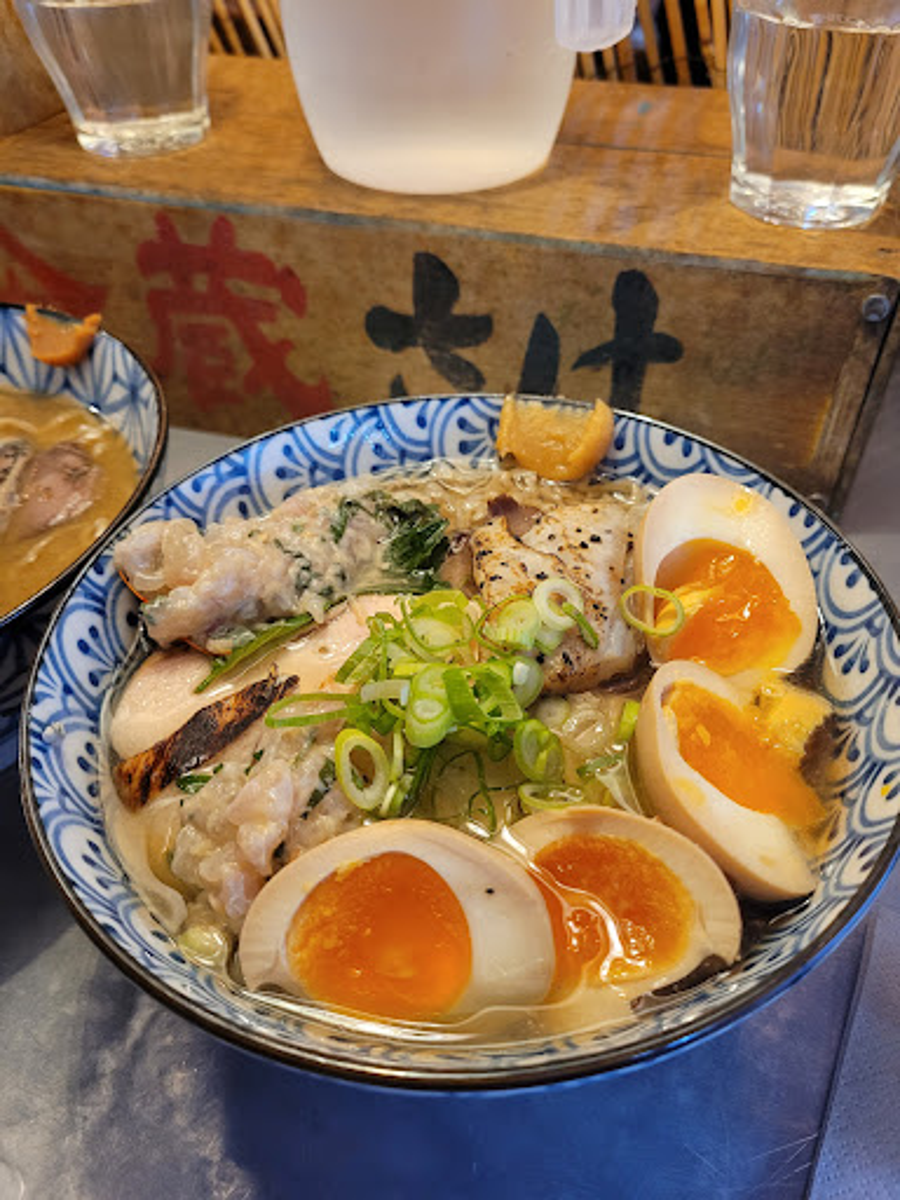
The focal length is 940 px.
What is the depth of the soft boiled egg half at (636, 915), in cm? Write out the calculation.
Edge pixels: (504, 833), (738, 958)
True span ≈ 5.2 cm
Span in the image = √((738 - 504)² + (958 - 833)²) = 265 px
Distance from the camera = focal length × true span / span in the image = 940 × 5.2 / 265 = 18.4 cm
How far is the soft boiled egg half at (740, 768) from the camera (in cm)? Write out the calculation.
Edge pixels: (651, 678), (807, 896)
True span ≈ 5.7 cm
Span in the image = √((807 - 651)² + (896 - 678)²) = 268 px
Distance from the camera = focal length × true span / span in the image = 940 × 5.7 / 268 = 20.0 cm
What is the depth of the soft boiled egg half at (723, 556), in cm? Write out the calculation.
Edge pixels: (723, 478), (723, 674)
True span ≈ 5.1 cm
Span in the image = 674 - 478 = 196 px
Distance from the camera = focal length × true span / span in the image = 940 × 5.1 / 196 = 24.5 cm
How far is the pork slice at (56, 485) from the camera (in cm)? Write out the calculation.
Edge pixels: (5, 485), (99, 485)
True span ≈ 3.0 cm
Span in the image = 99 - 5 = 94 px
Distance from the camera = focal length × true span / span in the image = 940 × 3.0 / 94 = 30.0 cm
